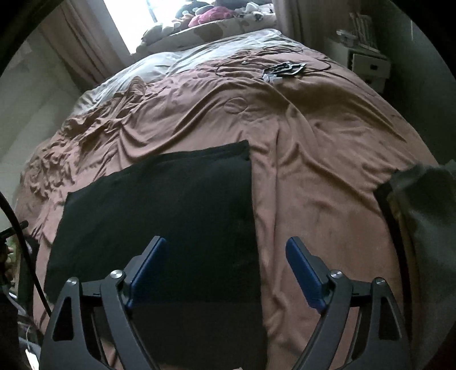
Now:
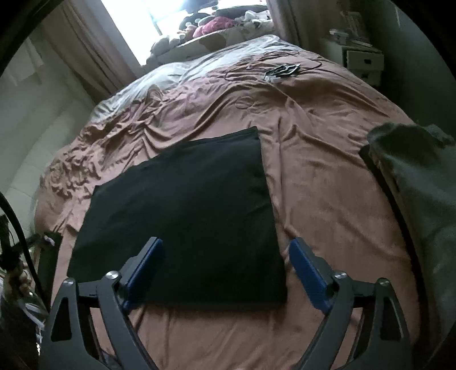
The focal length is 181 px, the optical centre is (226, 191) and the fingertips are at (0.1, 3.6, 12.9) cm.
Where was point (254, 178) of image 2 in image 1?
[240, 219]
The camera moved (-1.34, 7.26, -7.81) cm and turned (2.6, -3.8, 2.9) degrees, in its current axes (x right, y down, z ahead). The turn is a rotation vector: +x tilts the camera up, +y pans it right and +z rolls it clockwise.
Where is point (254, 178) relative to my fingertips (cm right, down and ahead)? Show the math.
In image 1: (240, 219)
Lens distortion: small
Without the rotation = (240, 219) rotated by (-2.6, 3.8, -2.9) degrees = (254, 227)
Disparity in y = 227 - 178 = 49 px
Pixels from centre = 227 - 191 = 36 px
Depth = (focal length * move down - pixels from centre * move ahead) / disparity = (181 * 7.26 - 36 * (-7.81)) / 49 = (1314.06 - (-281.16)) / 49 = 1595.22 / 49 = 32.6 cm
Right of the camera: about 5.0 cm
Down from the camera: about -2.5 cm
From the fingertips = (right, down, depth) - fingertips = (5.0, -2.5, 32.6) - (0.1, 3.6, 12.9) = (4.9, -6.1, 19.7) cm
Is that point where the fingertips would close? no
